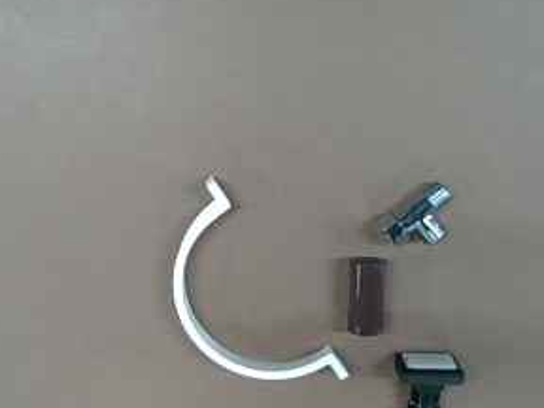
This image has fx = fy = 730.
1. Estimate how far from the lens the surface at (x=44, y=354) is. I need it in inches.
around 24.5 in
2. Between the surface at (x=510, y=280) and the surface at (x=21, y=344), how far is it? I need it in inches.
around 16.6 in
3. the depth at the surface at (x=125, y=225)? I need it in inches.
around 24.1 in
